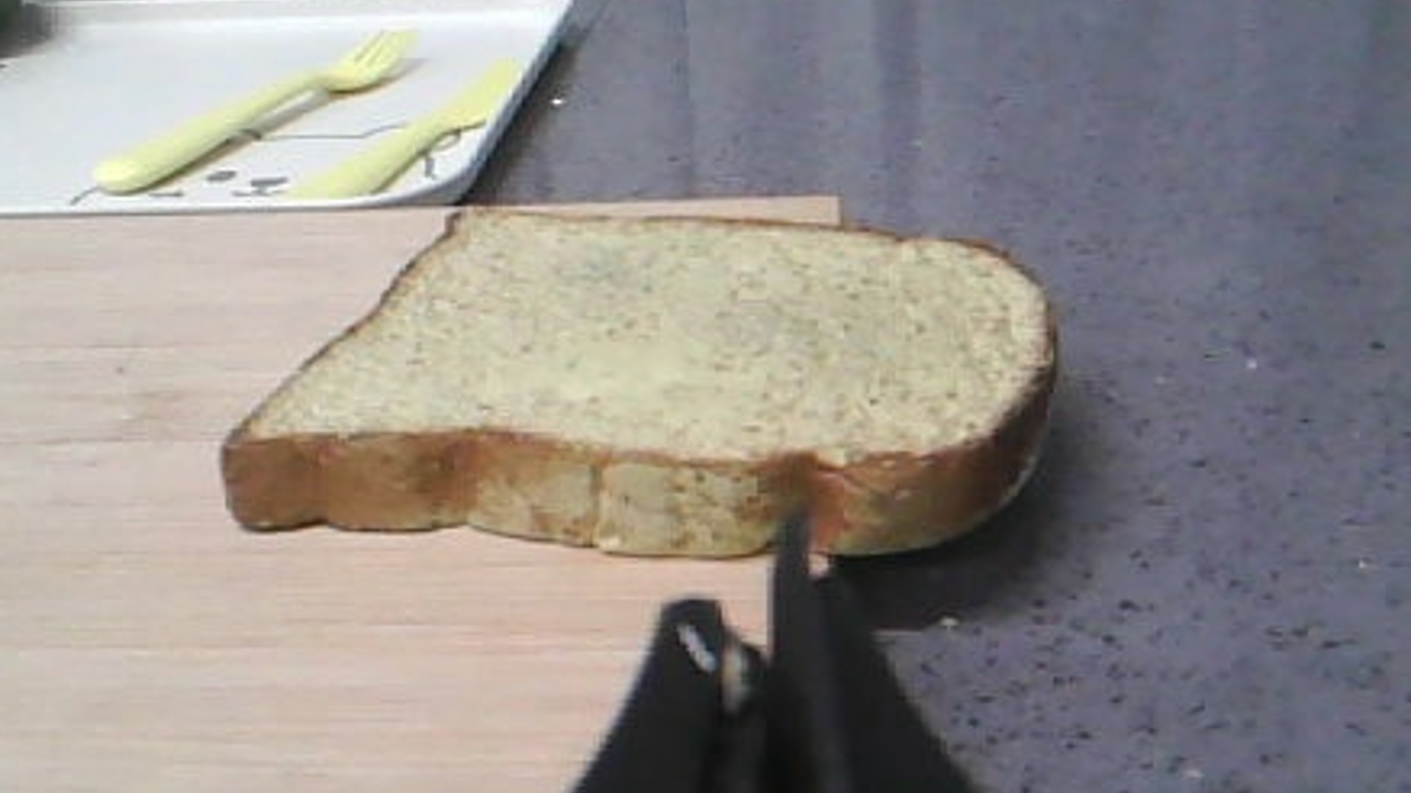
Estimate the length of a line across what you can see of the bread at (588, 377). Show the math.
Actual size ≈ 14.4 cm
Edge pixels: (291, 377), (1055, 377)
Apparent size = 1055 − 291 = 764 px
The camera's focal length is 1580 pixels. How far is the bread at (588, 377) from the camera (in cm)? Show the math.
Depth = focal length × actual size ÷ apparent size = 1580 × 14.4 ÷ 764 = 29.8 cm
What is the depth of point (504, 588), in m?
0.267
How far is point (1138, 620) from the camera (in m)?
0.275
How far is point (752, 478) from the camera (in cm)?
26.4
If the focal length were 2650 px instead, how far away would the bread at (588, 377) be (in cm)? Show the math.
Depth = focal length × actual size ÷ apparent size = 2650 × 14.4 ÷ 764 = 49.9 cm
